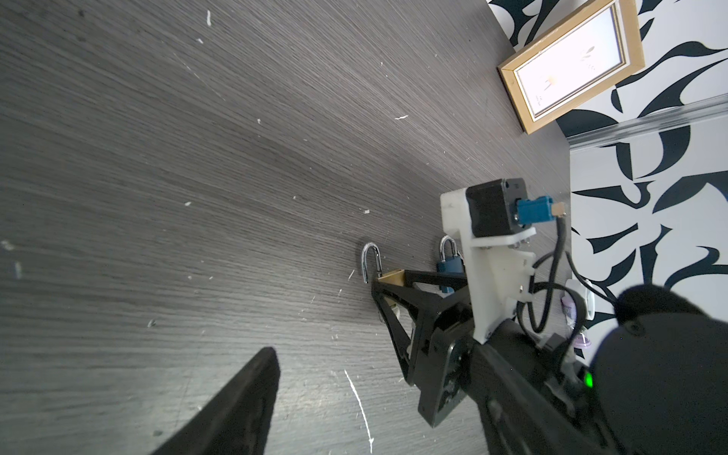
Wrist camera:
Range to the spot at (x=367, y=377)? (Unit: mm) 232 millimeters from the camera.
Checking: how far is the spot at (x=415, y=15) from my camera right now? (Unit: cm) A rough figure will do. 32 centimeters from the camera.
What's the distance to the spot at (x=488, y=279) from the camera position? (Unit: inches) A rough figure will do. It's about 6 inches away.
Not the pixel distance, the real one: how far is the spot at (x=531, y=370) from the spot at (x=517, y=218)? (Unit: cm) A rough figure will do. approx 8 centimeters
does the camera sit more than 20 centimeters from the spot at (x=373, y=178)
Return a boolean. True
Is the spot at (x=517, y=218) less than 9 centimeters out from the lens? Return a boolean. False
